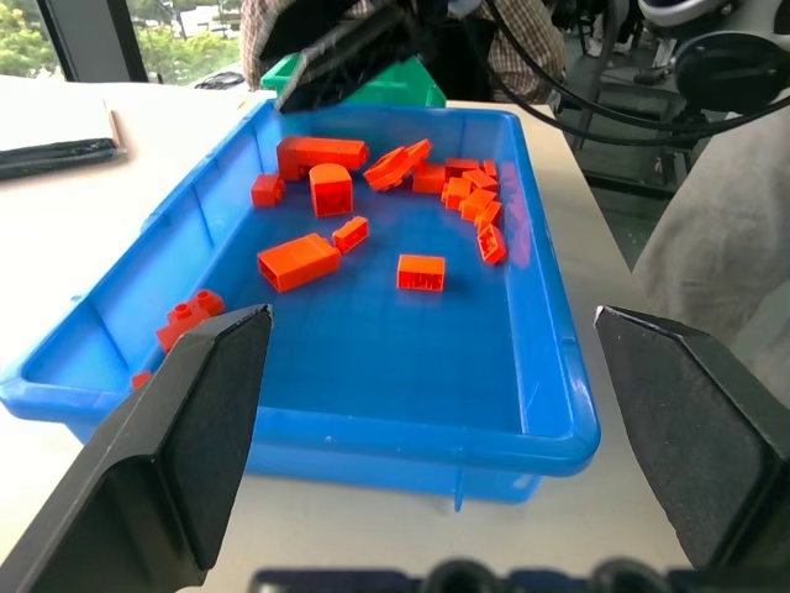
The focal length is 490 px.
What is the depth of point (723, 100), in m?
0.294
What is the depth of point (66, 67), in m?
1.180
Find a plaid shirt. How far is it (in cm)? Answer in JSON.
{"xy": [547, 40], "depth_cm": 89.9}
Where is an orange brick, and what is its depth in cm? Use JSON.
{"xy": [305, 258], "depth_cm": 31.9}
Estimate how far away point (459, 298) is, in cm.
31.6
